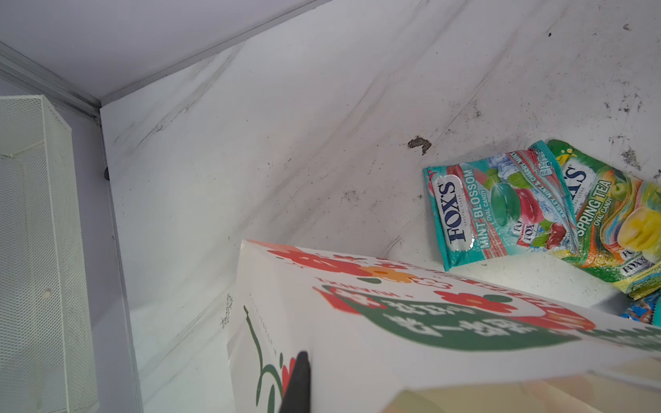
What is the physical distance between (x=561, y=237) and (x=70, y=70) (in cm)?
77.9

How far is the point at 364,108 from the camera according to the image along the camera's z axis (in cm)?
42.6

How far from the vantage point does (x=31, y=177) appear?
13.51 inches

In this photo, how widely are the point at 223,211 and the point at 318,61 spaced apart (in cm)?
27.8

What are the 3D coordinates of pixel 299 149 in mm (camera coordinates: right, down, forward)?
(-51, -84, 429)

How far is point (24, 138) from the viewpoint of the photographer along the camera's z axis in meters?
0.32

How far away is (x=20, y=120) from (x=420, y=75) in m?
0.52

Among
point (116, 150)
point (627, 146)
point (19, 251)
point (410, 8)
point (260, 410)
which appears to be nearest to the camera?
point (260, 410)

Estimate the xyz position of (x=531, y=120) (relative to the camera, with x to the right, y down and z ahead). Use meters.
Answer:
(0.275, -0.109, 0.392)

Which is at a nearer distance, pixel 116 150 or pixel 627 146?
pixel 627 146

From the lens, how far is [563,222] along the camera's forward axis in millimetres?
325

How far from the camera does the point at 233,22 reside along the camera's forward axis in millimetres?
473

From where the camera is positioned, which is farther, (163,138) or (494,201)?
(163,138)

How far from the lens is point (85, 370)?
10.02 inches

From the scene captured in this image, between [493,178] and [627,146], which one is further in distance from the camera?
[627,146]

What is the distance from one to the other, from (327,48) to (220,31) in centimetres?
19.9

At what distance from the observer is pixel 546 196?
0.33 meters

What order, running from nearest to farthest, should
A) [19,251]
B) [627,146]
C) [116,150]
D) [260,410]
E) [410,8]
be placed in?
1. [260,410]
2. [19,251]
3. [627,146]
4. [410,8]
5. [116,150]

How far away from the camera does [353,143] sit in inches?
16.52

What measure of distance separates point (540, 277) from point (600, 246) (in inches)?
2.64

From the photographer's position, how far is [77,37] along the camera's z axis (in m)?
0.41

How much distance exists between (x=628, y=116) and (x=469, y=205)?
9.38 inches

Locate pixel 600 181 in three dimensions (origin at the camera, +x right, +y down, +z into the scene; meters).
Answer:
(0.324, -0.027, 0.347)
